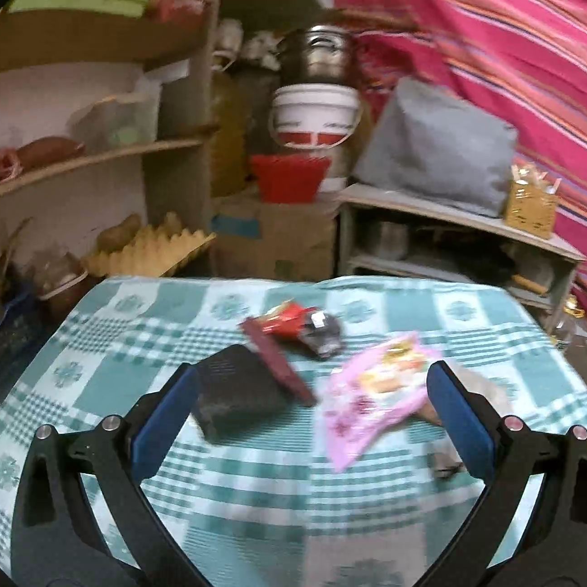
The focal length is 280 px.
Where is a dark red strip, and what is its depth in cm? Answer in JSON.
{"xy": [278, 359], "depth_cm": 20.6}
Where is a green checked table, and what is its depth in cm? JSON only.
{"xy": [267, 488], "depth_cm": 15.9}
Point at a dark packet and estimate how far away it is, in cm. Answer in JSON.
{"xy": [323, 337], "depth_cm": 25.9}
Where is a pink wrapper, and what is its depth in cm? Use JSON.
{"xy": [373, 398], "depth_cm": 19.3}
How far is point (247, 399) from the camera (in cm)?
18.7
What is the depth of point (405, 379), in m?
0.20
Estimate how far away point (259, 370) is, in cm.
20.6
